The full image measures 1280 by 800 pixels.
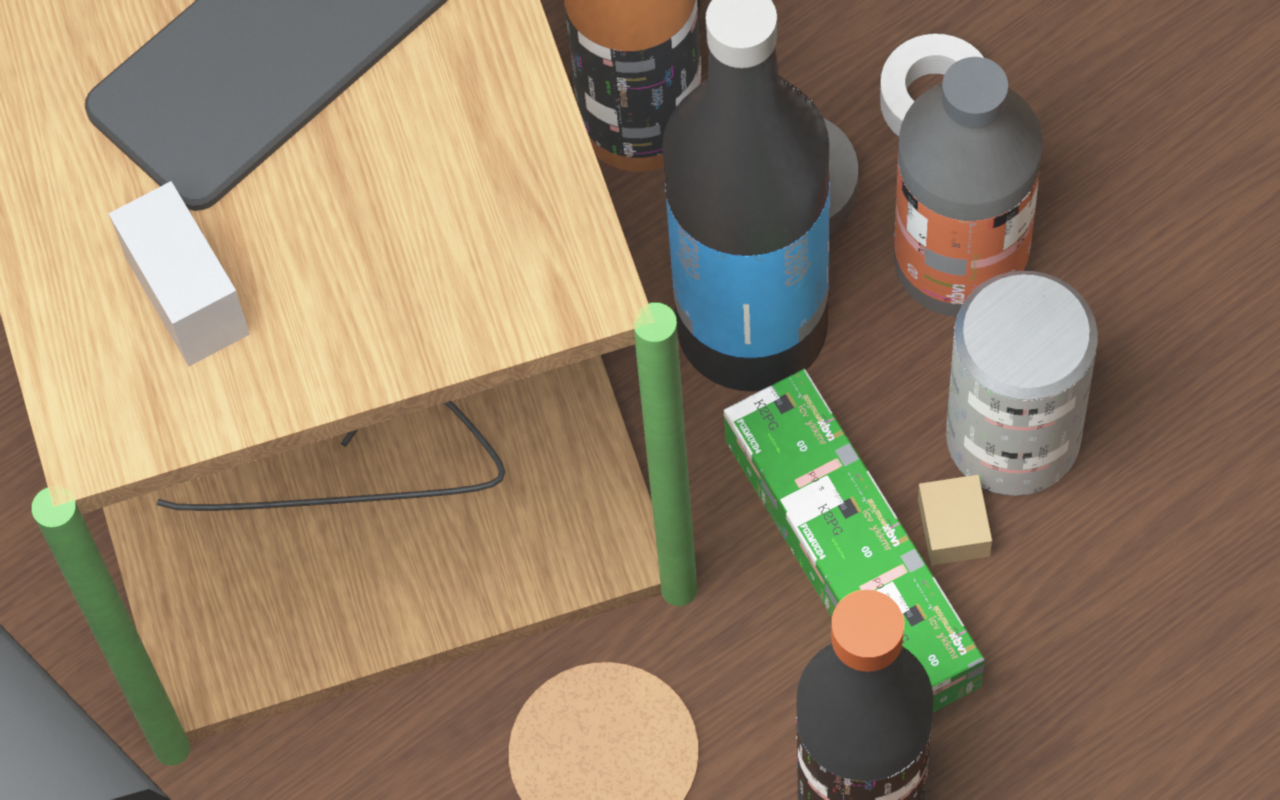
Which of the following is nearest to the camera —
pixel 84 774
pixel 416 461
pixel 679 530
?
pixel 84 774

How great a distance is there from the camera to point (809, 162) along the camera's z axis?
5.374 ft

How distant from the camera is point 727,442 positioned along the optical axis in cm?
179.6

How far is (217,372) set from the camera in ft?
4.91

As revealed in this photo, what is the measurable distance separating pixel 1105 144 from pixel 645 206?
0.24 m

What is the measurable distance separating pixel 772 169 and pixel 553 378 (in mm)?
224

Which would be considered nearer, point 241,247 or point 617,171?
point 241,247

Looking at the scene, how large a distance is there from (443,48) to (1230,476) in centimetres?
47.4

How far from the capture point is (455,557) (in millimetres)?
1765

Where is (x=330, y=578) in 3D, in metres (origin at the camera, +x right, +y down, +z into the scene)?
(-0.150, 0.086, 1.763)

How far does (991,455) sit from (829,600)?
10.4 centimetres

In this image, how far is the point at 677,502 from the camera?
5.410 feet

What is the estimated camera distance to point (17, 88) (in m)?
1.55

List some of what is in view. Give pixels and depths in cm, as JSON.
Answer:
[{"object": "block", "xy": [180, 274], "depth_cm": 146.8}]

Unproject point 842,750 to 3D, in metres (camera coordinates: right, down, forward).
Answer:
(0.088, 0.152, 1.580)

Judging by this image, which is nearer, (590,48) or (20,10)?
(20,10)

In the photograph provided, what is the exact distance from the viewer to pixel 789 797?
1.72m

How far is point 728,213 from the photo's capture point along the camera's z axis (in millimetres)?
1640
